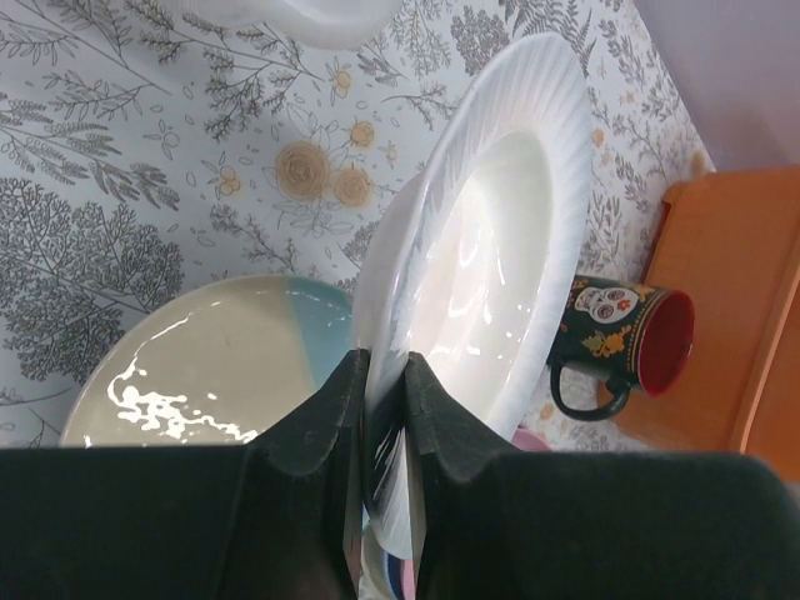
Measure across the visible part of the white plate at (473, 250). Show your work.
True size ≈ 15.3 cm
Edges: (380, 541), (545, 33)
Size in pixels = √((545 − 380)² + (541 − 33)²) = 534 px
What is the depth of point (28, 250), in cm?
25.5
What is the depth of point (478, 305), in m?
0.233
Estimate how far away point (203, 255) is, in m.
0.307
